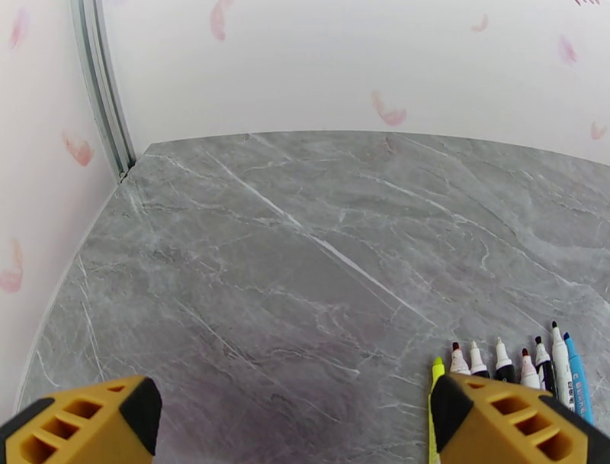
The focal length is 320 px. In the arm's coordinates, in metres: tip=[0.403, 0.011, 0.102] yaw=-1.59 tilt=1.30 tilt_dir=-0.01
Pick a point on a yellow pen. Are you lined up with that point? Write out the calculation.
Yellow pen: at (437, 368)
Spot straight below the gripper: (306, 446)
Error right in the picture ≈ 0.085 m
Error up in the picture ≈ 0.041 m
Picture right, in the arm's axes = (cos(yaw), sin(yaw)) = (cos(-1.59), sin(-1.59)) = (-0.019, -1.000)
Picture up, in the arm's axes = (-sin(yaw), cos(yaw)) = (1.000, -0.019)
Move = error right × picture right + error up × picture up = 0.085 × (-0.019, -1.000) + 0.041 × (1.000, -0.019) = (0.039, -0.086) m
New position = tip + move = (0.403, 0.011) + (0.039, -0.086) = (0.442, -0.075) m
Distance to move = √(0.039² + (-0.086)²) = 0.094 m
Lined up (within 0.02 m)? 0.094 ≥ 0.02, so no
